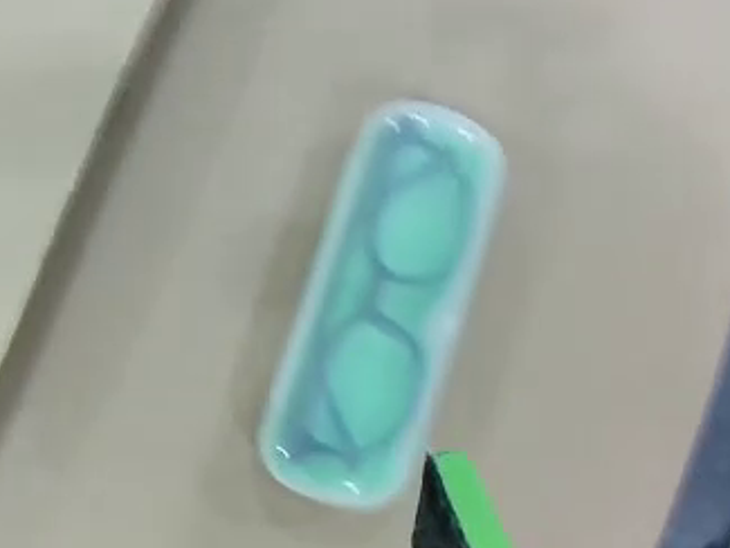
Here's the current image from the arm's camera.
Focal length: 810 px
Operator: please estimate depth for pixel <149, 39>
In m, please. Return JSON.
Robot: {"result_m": 0.315}
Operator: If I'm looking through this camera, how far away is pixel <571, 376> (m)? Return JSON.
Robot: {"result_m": 0.356}
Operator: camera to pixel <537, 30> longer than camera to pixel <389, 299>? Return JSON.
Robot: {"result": true}
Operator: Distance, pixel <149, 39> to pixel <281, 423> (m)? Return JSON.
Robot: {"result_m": 0.163}
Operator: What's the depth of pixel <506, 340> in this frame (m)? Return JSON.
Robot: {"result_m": 0.349}
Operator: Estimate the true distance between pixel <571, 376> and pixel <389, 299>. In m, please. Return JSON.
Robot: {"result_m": 0.102}
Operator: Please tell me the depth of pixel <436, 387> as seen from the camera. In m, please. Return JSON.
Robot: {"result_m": 0.316}
